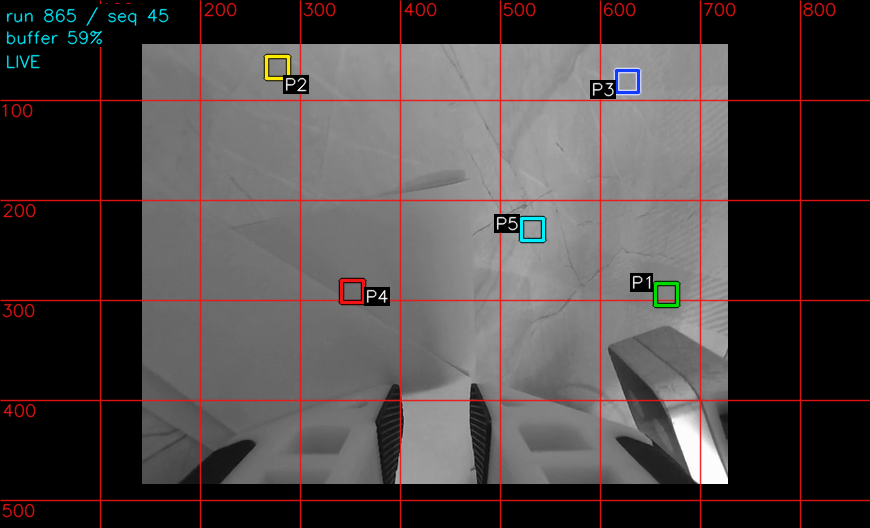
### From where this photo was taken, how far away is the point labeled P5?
Around 11.5 cm.

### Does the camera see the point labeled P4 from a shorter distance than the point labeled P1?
yes

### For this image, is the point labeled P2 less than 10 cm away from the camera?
yes

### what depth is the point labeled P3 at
I'd estimate 13.0 cm.

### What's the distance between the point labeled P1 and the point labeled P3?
The distance is about 15.5 cm.

